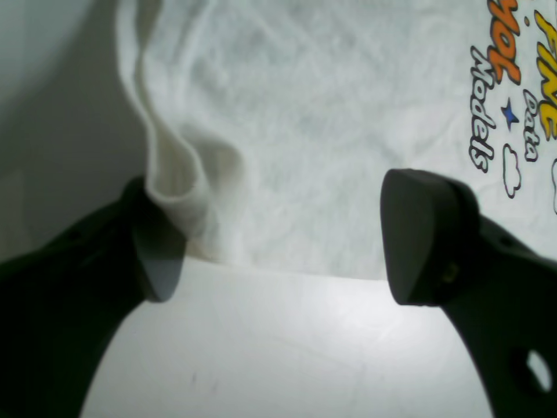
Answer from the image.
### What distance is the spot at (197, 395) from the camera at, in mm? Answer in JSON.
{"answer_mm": 133}

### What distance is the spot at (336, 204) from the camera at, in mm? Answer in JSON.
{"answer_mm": 178}

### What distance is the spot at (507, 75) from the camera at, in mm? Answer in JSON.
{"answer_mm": 299}

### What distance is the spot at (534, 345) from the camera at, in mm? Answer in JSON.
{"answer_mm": 59}

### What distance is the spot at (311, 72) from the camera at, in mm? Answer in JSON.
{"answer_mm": 176}

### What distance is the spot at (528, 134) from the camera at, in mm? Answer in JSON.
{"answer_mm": 311}

